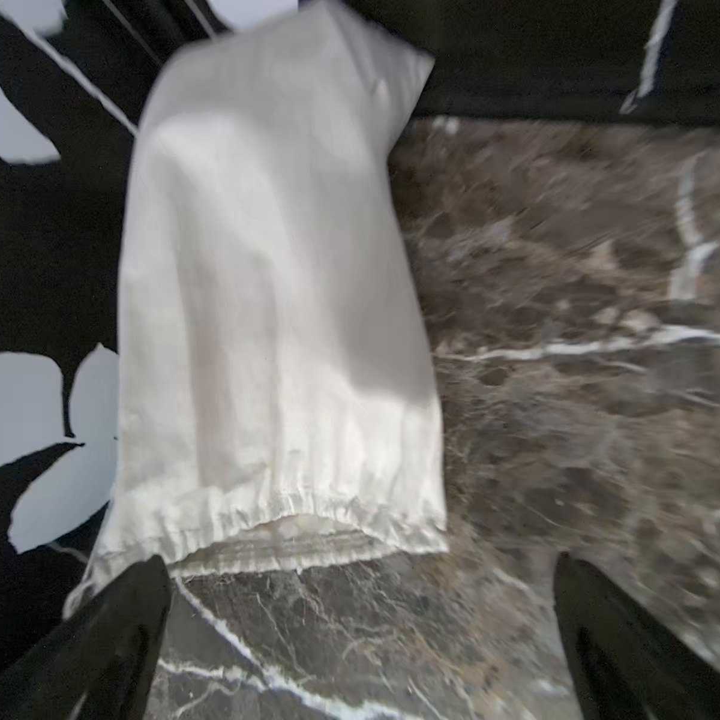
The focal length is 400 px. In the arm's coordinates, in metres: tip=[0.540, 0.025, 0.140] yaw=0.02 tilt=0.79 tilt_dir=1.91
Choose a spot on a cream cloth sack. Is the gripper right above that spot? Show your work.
Cream cloth sack: pixel (272, 280)
Spot straight below the gripper: (420, 525)
Offset right in the image: about -0.064 m
Offset up in the image: about 0.107 m
Image right, in the arm's axes = (cos(yaw), sin(yaw)) = (cos(0.02), sin(0.02)) = (1.000, 0.020)
Image up, in the arm's axes = (-sin(yaw), cos(yaw)) = (-0.020, 1.000)
Move = offset right * image right + offset up * image up = -0.064 * (1.000, 0.020) + 0.107 * (-0.020, 1.000) = (-0.066, 0.106) m
New position = tip + move = (0.540, 0.025) + (-0.066, 0.106) = (0.474, 0.131) m
Length of the move = sqrt((-0.066)^2 + 0.106^2) = 0.125 m
Lined up (within 0.02 m)? 0.125 >= 0.02, so no
